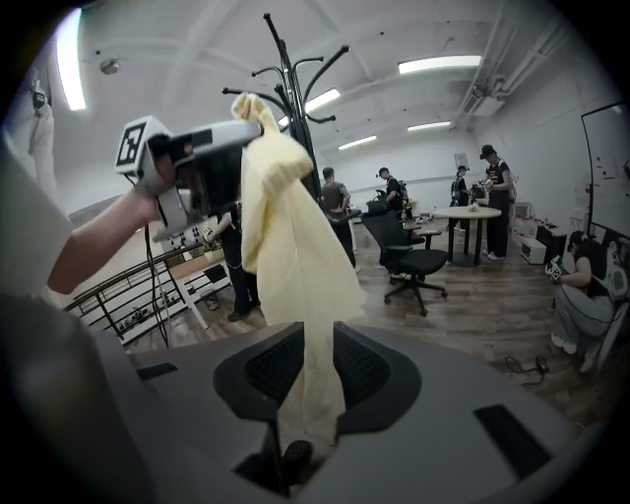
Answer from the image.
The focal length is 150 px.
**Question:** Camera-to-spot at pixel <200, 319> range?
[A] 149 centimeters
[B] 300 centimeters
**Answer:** A

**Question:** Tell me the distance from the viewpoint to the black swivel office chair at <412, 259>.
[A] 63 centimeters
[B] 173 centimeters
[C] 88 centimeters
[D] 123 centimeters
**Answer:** D

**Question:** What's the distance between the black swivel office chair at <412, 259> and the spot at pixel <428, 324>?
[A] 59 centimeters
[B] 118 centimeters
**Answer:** A

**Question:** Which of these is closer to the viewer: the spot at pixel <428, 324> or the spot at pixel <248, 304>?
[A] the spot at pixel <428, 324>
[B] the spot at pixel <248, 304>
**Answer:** A

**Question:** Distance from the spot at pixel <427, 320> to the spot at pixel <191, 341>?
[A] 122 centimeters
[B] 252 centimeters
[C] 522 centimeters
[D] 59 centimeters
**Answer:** B

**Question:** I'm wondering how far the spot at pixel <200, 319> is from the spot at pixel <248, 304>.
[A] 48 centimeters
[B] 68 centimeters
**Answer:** B

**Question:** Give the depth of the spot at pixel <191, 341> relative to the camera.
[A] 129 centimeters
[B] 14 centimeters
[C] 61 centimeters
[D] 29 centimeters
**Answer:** A

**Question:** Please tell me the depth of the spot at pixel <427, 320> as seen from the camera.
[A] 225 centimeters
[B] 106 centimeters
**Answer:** B

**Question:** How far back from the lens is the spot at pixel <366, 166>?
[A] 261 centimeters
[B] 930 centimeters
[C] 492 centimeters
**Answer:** C

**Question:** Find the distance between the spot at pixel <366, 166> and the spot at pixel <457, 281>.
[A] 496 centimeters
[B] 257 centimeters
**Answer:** A

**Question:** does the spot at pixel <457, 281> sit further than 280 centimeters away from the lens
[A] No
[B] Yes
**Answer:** A

